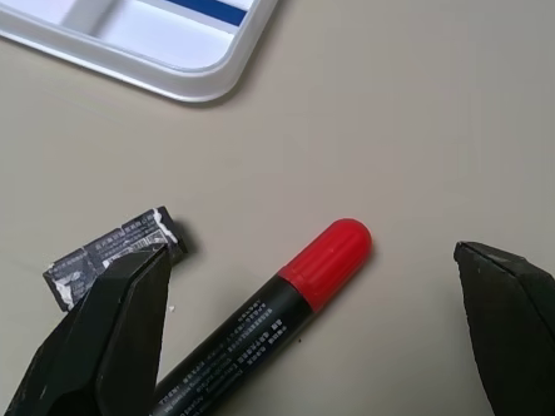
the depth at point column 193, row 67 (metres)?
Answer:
I'd say 0.191 m.
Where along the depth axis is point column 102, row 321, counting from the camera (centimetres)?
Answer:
It's 8.3 cm away.
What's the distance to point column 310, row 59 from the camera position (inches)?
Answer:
It's about 7.7 in away.
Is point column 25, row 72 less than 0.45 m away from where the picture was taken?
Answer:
yes
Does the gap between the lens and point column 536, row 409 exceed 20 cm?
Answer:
no
